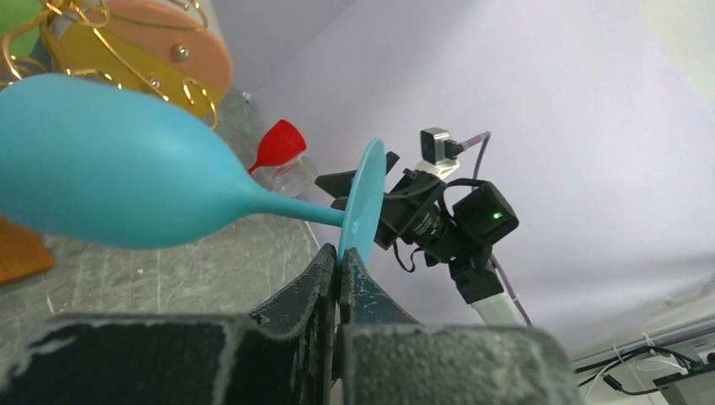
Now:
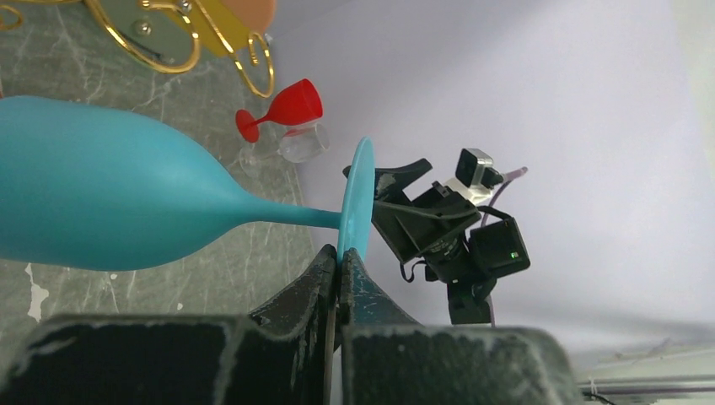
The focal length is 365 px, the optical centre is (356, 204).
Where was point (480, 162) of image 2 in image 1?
[437, 138]
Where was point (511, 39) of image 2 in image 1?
[462, 30]
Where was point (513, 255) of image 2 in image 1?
[496, 216]
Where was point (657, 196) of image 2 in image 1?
[650, 132]
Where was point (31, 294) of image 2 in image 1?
hidden
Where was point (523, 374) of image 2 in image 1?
on the gripper
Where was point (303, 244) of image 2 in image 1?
hidden
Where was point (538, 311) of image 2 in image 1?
[570, 279]
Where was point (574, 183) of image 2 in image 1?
[564, 143]
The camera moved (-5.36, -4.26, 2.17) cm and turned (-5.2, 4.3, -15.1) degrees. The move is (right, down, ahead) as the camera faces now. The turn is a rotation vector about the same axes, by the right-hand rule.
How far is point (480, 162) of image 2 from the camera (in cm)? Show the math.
Match in image 1: (437, 138)
Lens distortion: small
Without the rotation = (437, 138) rotated by (5.2, -4.3, 15.1) degrees = (429, 125)
Parallax in x = 429 - 480 = -51 px
Pixels from centre = 429 - 356 = 73 px
Depth = (focal length · move right - pixels from centre · move ahead) / parallax = (365 · (-5.36) - 73 · 2.17) / (-51) = (-1956.4 - 158.41) / (-51) = -2114.81 / (-51) = 41.5 cm
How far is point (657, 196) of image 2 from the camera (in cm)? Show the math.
Match in image 1: (650, 132)
Lens distortion: small
Without the rotation = (650, 132) rotated by (5.2, -4.3, 15.1) degrees = (623, 175)
Parallax in x = 623 - 657 = -34 px
Pixels from centre = 623 - 356 = 267 px
Depth = (focal length · move right - pixels from centre · move ahead) / parallax = (365 · (-5.36) - 267 · 2.17) / (-34) = (-1956.4 - 579.39) / (-34) = -2535.79 / (-34) = 74.6 cm
